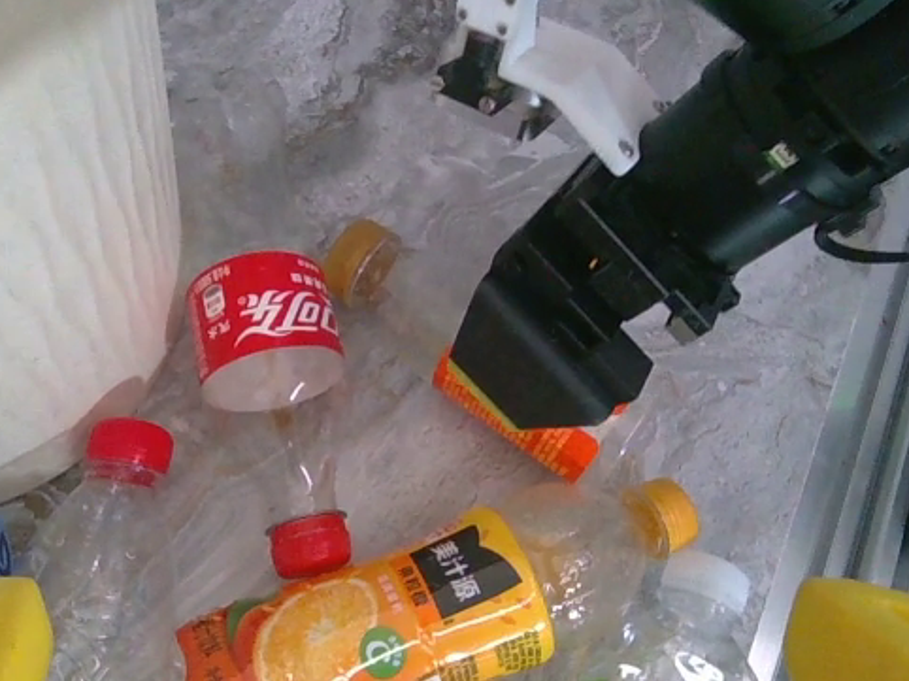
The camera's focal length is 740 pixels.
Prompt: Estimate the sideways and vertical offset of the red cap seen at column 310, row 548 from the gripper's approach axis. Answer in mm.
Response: Left 38 mm, down 115 mm.

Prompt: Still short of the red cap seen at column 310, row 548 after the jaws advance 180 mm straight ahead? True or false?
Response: False.

